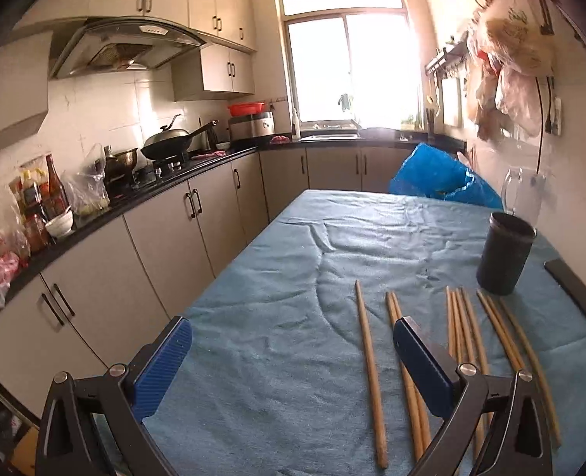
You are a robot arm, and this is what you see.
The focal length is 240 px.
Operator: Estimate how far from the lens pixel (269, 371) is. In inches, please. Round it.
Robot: Around 8 inches
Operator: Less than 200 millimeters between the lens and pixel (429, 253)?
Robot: No
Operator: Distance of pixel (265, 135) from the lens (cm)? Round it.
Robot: Around 159 centimeters
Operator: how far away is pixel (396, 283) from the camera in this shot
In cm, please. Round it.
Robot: Around 30 centimeters
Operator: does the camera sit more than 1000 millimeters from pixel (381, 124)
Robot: Yes
